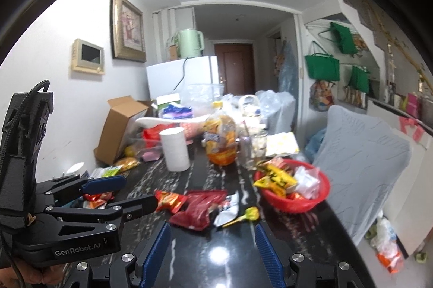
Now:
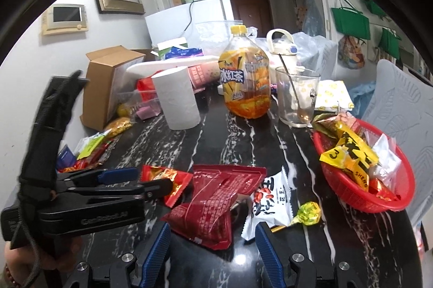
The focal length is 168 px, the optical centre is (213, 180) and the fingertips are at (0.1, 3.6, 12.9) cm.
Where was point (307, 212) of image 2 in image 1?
[249, 212]
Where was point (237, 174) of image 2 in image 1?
[212, 194]
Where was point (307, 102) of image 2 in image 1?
[260, 153]
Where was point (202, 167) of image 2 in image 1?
[193, 192]
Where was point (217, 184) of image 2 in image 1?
[201, 199]
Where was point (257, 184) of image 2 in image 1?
[222, 198]
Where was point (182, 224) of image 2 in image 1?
[183, 218]
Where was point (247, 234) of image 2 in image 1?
[217, 223]
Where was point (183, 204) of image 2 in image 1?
[183, 209]
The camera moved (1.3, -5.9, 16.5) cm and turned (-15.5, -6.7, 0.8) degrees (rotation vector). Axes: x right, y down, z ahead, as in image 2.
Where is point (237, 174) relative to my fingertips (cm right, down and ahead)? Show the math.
Same point in image 1: (212, 194)
Lens distortion: small
Corrected for the turn = (212, 194) rotated by (15.5, 6.7, -0.8) degrees = (232, 148)
Parallax in y = 148 - 174 = -26 px
Pixels from centre = 148 - 180 = -32 px
Depth = (focal length * move down - pixels from centre * move ahead) / parallax = (168 * (-5.9) - (-32) * 16.5) / (-26) = (-991.2 - (-528)) / (-26) = -463.2 / (-26) = 17.8 cm
Right of the camera = (x - centre x) * depth / focal length = (237 - 213) * 17.8 / 168 = 2.5 cm
Down from the camera = (y - centre y) * depth / focal length = (174 - 180) * 17.8 / 168 = -0.6 cm
Offset = (right, down, depth) - fingertips = (2.5, -0.6, 17.8) - (0.1, 3.6, 12.9) = (2.4, -4.2, 4.9) cm
Between the fingers? no
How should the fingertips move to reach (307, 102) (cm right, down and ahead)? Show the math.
Same point in image 1: (260, 153)
Lens distortion: too large to triangulate
Depth ≈ 23.9 cm
Right of the camera ≈ 16.9 cm
Down from the camera ≈ -13.8 cm
Offset = (right, down, depth) - fingertips = (16.9, -13.8, 23.9) - (0.1, 3.6, 12.9) = (16.8, -17.4, 11.0) cm
Between the fingers? no
